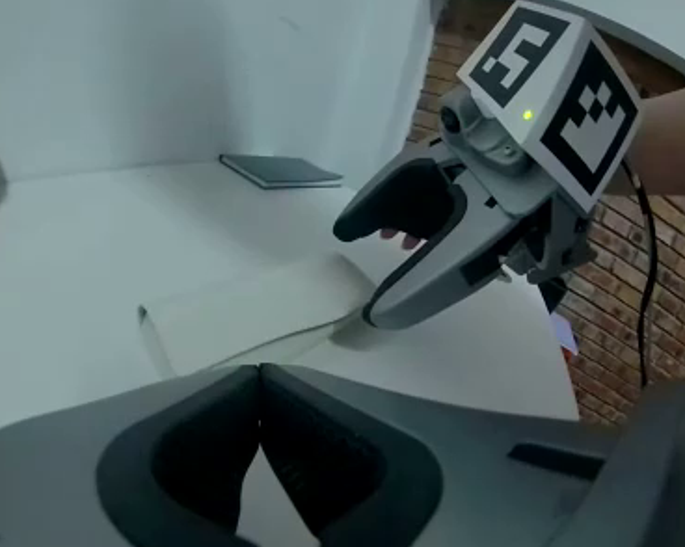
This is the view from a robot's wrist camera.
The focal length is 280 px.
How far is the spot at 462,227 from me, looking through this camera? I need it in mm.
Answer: 147 mm
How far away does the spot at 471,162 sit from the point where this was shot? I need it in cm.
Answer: 15.5 cm
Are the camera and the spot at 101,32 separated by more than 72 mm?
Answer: yep
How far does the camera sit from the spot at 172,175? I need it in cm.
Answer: 34.8 cm
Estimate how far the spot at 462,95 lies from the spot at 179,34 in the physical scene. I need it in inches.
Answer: 16.2 in
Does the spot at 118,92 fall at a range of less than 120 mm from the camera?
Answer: nope
